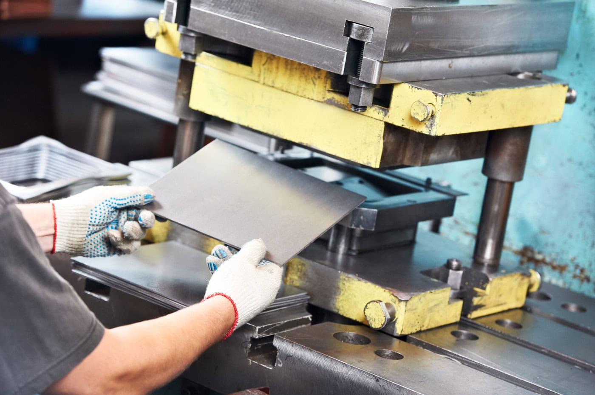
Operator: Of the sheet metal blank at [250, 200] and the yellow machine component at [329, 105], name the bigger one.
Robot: the yellow machine component
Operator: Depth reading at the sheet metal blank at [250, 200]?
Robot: 6.7 feet
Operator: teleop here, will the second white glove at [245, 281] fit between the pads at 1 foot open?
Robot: yes
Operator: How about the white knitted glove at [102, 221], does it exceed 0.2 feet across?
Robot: yes
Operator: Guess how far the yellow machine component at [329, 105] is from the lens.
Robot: 6.6 feet
